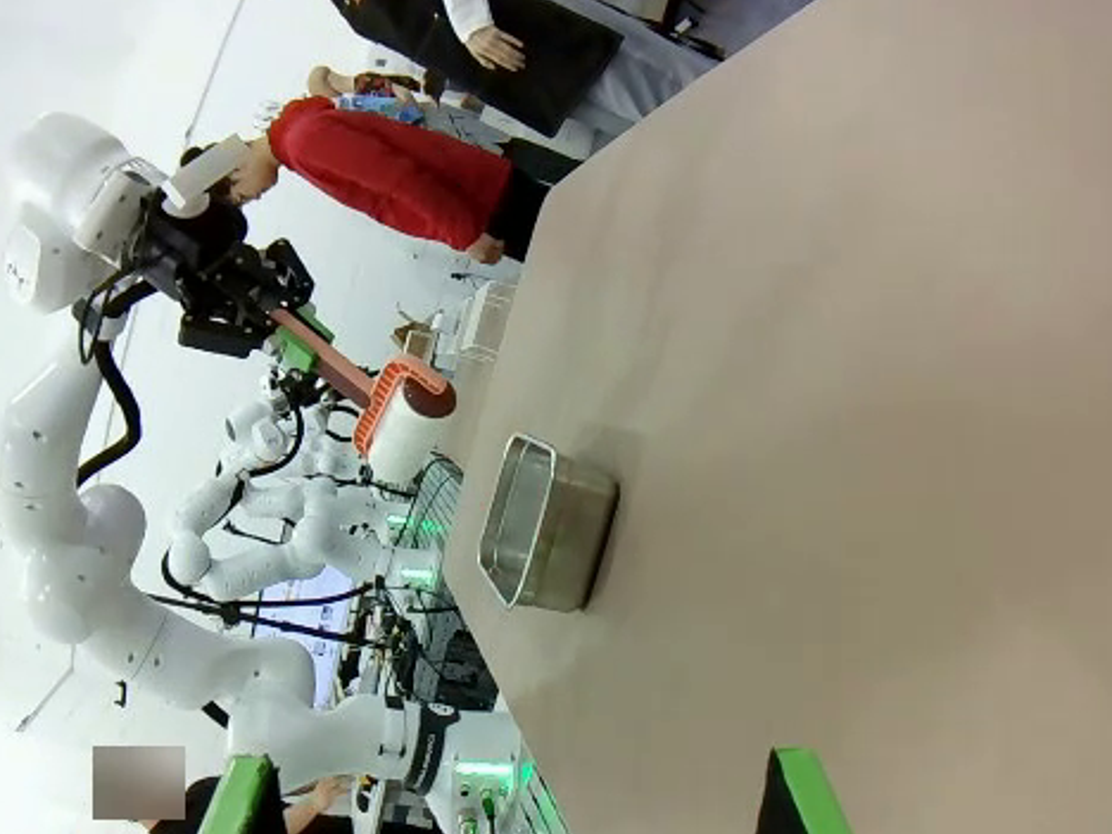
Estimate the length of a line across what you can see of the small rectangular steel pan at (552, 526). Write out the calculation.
Real span ≈ 11.3 cm
Opposite edges: (527, 606), (567, 457)
Apparent span = √((567 − 527)² + (606 − 457)²) = 154 px
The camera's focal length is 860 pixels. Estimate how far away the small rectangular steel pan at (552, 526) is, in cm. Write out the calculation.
Distance from the camera = focal length × real span ÷ apparent span = 860 × 11.3 ÷ 154 = 63.1 cm
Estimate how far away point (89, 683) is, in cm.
466.7
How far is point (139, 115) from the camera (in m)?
3.62
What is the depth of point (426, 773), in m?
1.12
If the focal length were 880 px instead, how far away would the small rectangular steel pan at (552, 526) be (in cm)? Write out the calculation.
Distance from the camera = focal length × real span ÷ apparent span = 880 × 11.3 ÷ 154 = 64.6 cm
